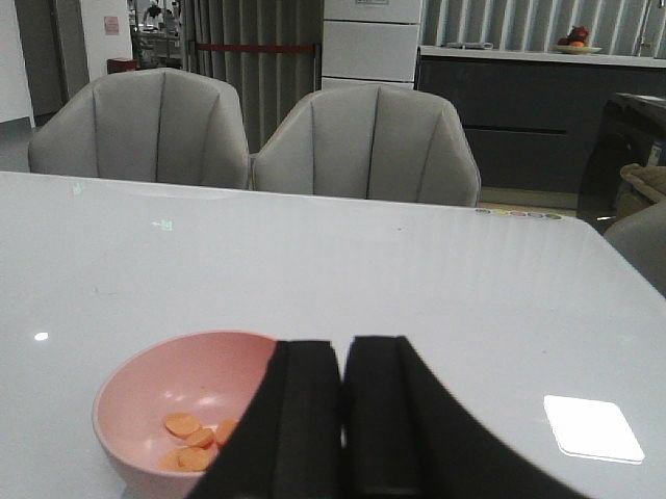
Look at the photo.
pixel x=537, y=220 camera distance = 822 mm
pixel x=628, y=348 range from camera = 495 mm
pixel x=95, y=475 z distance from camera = 328 mm
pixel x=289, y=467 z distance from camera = 73 mm
